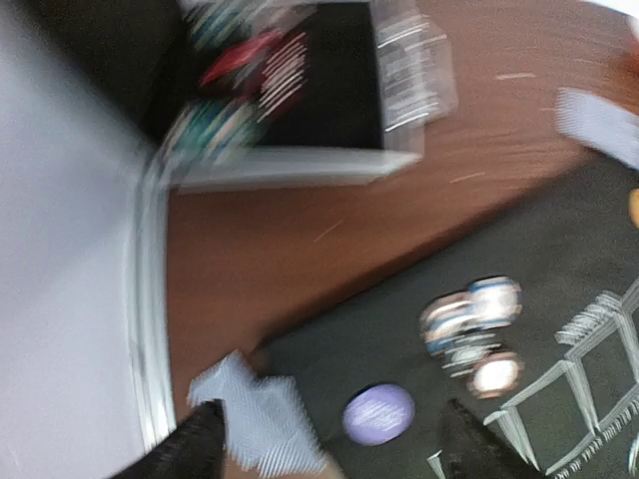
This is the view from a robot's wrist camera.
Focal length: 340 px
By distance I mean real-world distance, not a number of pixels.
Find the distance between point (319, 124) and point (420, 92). 102 mm
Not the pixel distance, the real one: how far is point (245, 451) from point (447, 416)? 216 mm
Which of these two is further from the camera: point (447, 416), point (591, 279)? Point (591, 279)
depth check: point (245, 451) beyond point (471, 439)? Yes
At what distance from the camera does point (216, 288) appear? 268 mm
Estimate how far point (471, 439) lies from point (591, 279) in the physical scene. 275 mm
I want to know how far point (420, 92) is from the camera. 278 mm
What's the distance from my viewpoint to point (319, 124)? 267 mm
